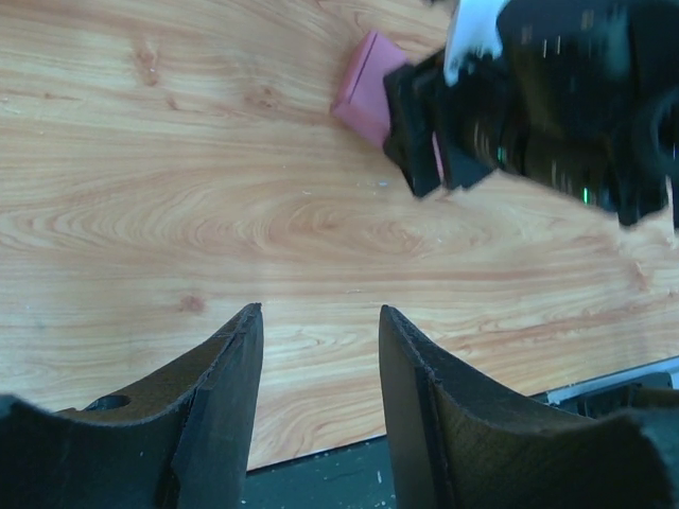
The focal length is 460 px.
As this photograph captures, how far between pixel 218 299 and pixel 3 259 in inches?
5.02

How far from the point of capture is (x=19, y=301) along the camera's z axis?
253mm

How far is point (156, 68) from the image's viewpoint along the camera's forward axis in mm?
317

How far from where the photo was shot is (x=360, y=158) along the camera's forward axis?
401 mm

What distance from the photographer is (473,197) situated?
1.547ft

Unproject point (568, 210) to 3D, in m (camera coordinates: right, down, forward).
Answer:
(0.274, -0.053, 0.558)

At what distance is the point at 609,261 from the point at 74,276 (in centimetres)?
59.7

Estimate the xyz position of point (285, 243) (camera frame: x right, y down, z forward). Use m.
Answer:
(-0.041, -0.008, 0.350)

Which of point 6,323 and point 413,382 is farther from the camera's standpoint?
point 6,323

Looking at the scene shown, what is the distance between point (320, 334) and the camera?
1.163 feet

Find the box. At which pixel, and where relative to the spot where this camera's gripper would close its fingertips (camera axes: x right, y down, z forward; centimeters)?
[365,86], offset (2.8, -16.0, 23.8)

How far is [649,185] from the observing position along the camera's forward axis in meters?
0.218

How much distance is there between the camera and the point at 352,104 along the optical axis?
379mm

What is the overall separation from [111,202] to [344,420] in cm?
23.0

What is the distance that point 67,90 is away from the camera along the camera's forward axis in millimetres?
284

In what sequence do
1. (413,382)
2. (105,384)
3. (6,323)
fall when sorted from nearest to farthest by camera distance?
(413,382)
(6,323)
(105,384)

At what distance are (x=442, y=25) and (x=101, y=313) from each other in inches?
17.05

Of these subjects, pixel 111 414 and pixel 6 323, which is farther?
pixel 6 323
